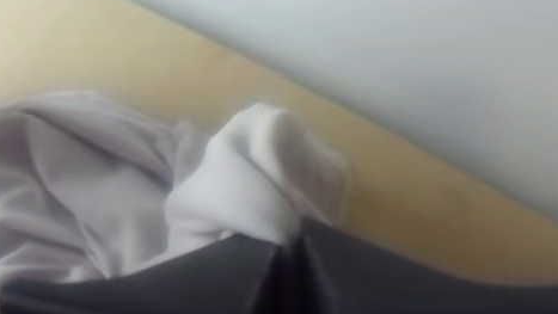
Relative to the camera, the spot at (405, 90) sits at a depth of 491 mm.
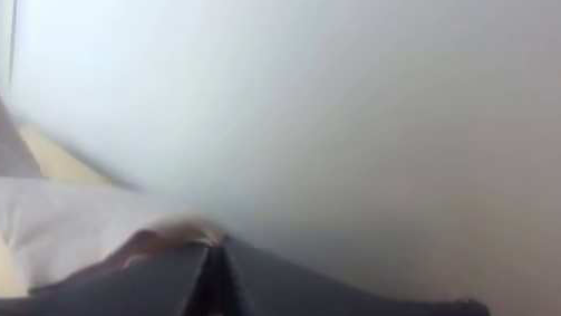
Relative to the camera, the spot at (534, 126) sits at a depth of 516 mm.
